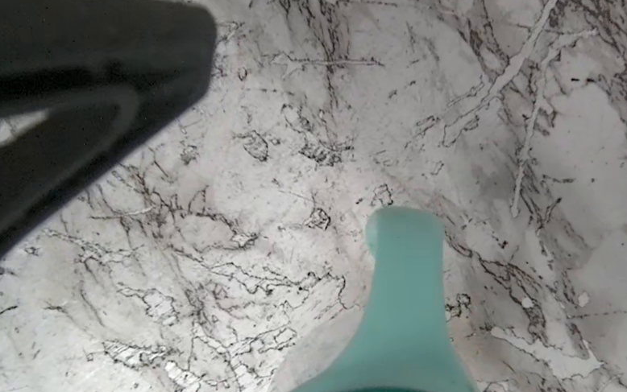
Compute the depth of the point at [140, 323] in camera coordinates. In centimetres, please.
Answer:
That's 22.9 cm.
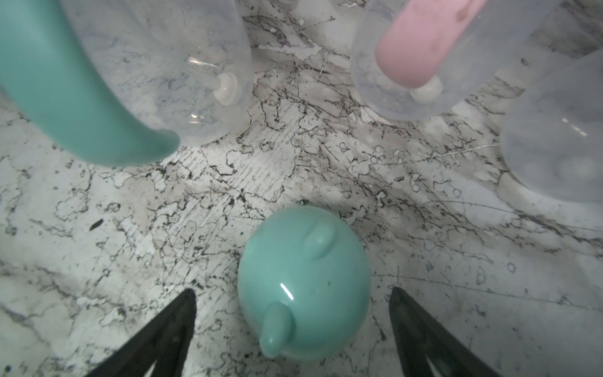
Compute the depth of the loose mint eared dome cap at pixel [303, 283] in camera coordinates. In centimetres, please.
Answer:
That's 8.2 cm.
